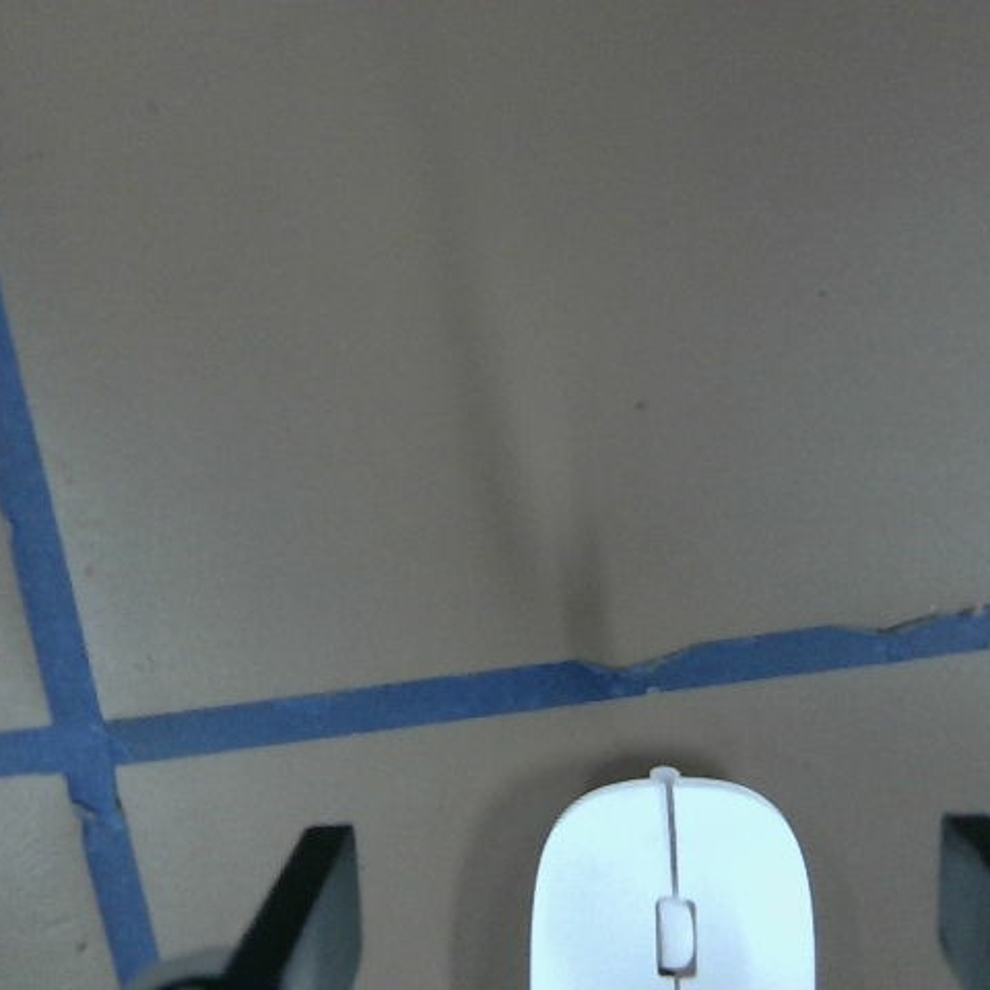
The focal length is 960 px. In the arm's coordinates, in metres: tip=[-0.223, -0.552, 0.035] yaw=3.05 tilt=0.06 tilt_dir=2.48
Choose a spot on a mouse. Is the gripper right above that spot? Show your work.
Mouse: pixel (671, 889)
Where the gripper would land: (617, 739)
Error right in the image ≈ 0.009 m
Error up in the image ≈ -0.023 m
Image right, in the arm's axes = (cos(yaw), sin(yaw)) = (cos(3.05), sin(3.05)) = (-0.996, 0.091)
Image up, in the arm's axes = (-sin(yaw), cos(yaw)) = (-0.091, -0.996)
Move = error right × image right + error up × image up = 0.009 × (-0.996, 0.091) + (-0.023) × (-0.091, -0.996) = (-0.007, 0.024) m
Goal = tip + move = (-0.223, -0.552) + (-0.007, 0.024) = (-0.230, -0.528) m
Length of the move = √((-0.007)² + 0.024²) = 0.025 m
Lined up (within 0.02 m)? 0.025 ≥ 0.02, so no
